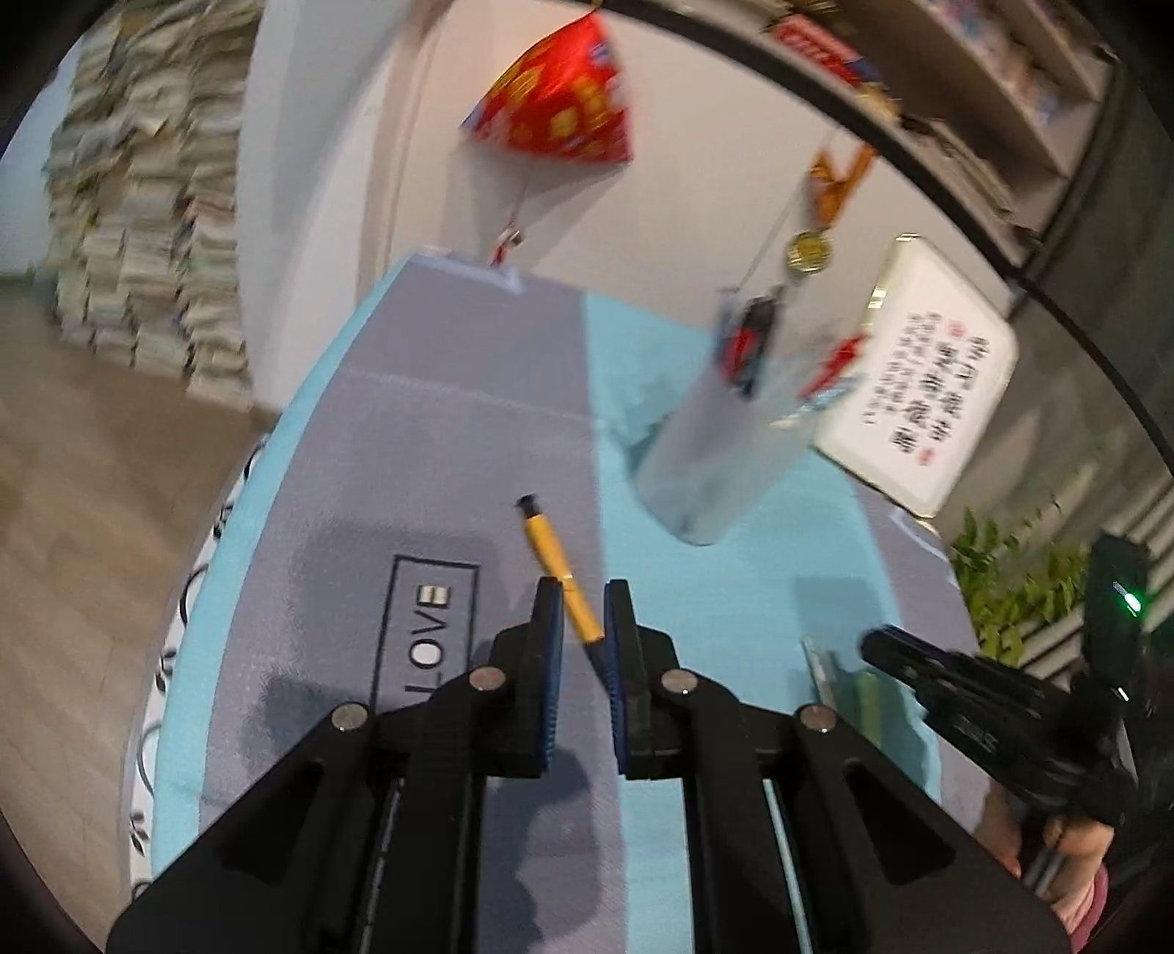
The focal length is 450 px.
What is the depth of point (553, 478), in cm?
24.9
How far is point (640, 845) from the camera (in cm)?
13.8
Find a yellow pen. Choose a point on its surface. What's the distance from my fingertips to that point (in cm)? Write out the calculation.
Where the fingertips would meet: at (588, 596), depth ≈ 13.1 cm
Yellow pen: at (540, 534), depth ≈ 21.6 cm
Forward = object depth - fingertip depth = 21.6 - 13.1 = 8.5 cm
Right of the fingertips ≈ -2.3 cm
Down from the fingertips ≈ -0.8 cm
Straight-line distance = sqrt(forward^2 + right^2 + down^2) = sqrt(8.5^2 + (-2.3)^2 + (-0.8)^2) = 8.8 cm
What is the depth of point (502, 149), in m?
0.46
